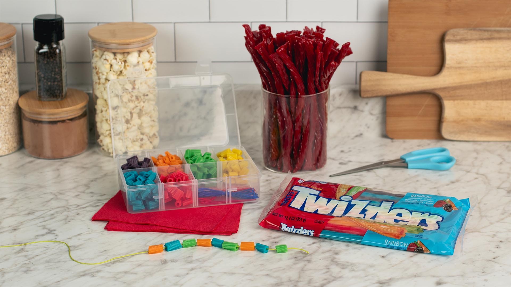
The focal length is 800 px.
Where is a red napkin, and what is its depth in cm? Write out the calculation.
Location: (170, 219)
Edge pixels: (93, 216), (239, 221)
Size in pixels = √((239 - 93)² + (221 - 216)²) = 146 px
True size ≈ 18.6 cm
Distance from the camera = focal length × true size / size in pixels = 800 × 18.6 / 146 = 101.9 cm
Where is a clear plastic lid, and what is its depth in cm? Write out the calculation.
Location: (172, 112)
Edge pixels: (110, 116), (235, 108)
Size in pixels = √((235 - 110)² + (116 - 108)²) = 125 px
True size ≈ 18.7 cm
Distance from the camera = focal length × true size / size in pixels = 800 × 18.7 / 125 = 119.7 cm
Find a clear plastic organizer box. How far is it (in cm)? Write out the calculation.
Location: (179, 134)
Edge pixels: (121, 79), (239, 202)
Size in pixels = √((239 - 121)² + (202 - 79)²) = 170 px
True size ≈ 25.1 cm
Distance from the camera = focal length × true size / size in pixels = 800 × 25.1 / 170 = 118.1 cm
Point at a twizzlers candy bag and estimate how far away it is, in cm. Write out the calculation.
Location: (368, 215)
Edge pixels: (267, 206), (463, 226)
Size in pixels = √((463 - 267)² + (226 - 206)²) = 197 px
True size ≈ 24.6 cm
Distance from the camera = focal length × true size / size in pixels = 800 × 24.6 / 197 = 99.9 cm
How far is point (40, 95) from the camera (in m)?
1.187
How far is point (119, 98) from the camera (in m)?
1.163
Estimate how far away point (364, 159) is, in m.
1.207
